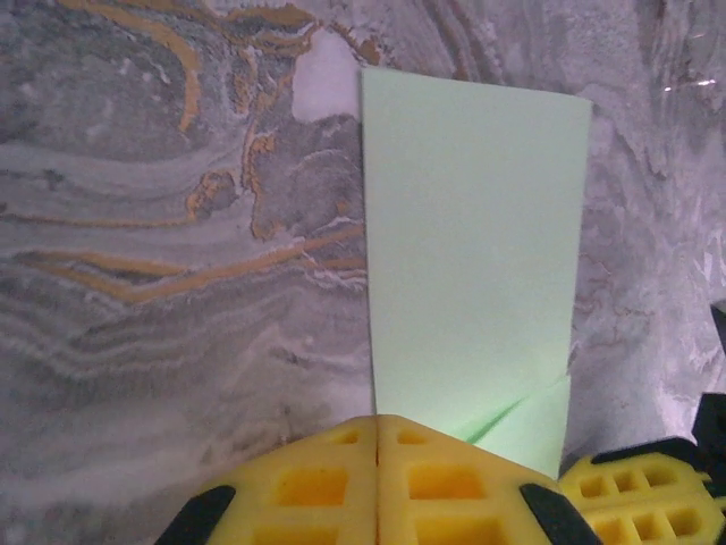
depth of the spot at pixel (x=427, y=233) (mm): 113
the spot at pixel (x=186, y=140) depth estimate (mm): 71
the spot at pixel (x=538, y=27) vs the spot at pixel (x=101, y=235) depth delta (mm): 70
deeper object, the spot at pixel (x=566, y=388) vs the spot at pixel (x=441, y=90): spot at pixel (x=566, y=388)
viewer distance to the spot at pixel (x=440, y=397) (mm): 126
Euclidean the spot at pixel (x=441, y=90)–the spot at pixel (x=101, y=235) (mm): 83
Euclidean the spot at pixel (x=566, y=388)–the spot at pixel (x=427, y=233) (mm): 115
